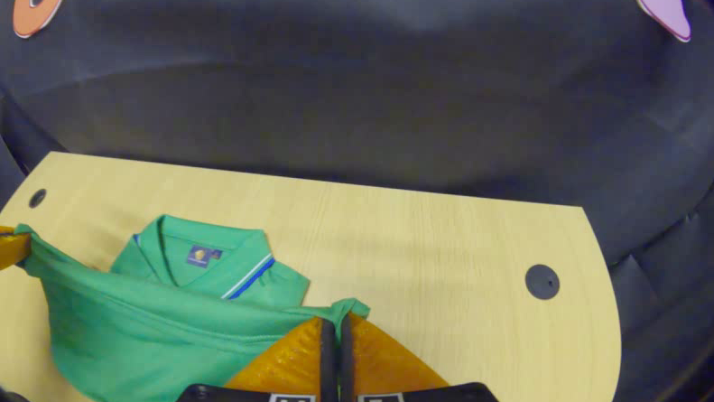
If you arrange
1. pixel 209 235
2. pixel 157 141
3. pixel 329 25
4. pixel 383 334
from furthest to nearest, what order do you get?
pixel 157 141
pixel 209 235
pixel 329 25
pixel 383 334

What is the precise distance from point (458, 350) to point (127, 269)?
37.9cm

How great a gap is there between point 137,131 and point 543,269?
61.8cm

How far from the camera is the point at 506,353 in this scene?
231 mm

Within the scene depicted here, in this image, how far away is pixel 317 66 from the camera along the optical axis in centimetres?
25.9

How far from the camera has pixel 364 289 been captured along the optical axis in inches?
11.32

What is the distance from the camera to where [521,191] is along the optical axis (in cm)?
38.2

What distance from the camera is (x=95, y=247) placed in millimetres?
267

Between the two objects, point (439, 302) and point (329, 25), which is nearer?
point (329, 25)

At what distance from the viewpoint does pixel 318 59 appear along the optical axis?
25.2cm

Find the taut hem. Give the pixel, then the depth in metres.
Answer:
[115,291], 0.183 metres

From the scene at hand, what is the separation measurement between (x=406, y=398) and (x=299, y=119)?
1.042 ft

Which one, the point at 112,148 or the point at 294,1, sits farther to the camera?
the point at 112,148

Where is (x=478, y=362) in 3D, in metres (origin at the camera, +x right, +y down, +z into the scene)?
(0.125, 0.182, 0.227)

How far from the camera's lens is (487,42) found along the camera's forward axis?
21.4 centimetres

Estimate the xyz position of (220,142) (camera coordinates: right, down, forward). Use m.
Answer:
(-0.185, -0.090, 0.357)

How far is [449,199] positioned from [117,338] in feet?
1.441

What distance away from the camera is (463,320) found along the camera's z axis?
0.263 metres
